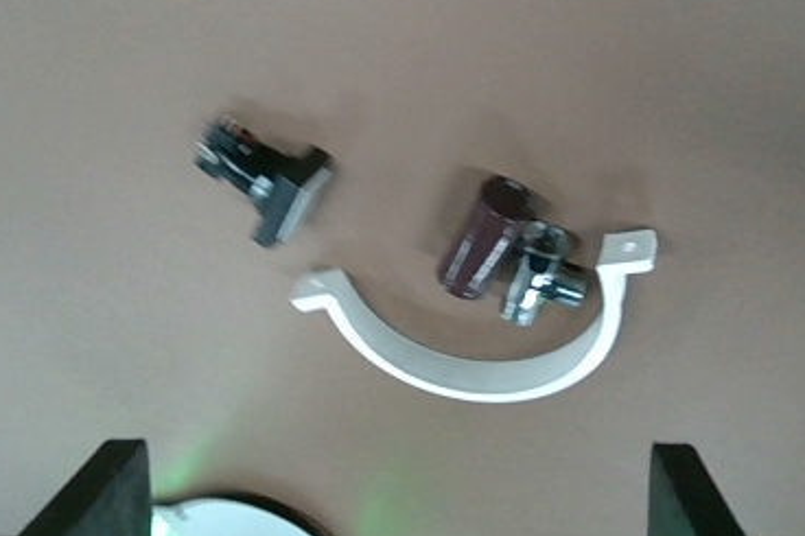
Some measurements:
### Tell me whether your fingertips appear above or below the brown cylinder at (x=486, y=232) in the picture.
below

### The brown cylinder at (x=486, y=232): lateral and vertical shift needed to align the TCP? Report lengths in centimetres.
right 2.6 cm and up 1.1 cm

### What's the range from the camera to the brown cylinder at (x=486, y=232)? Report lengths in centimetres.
~40.5 cm

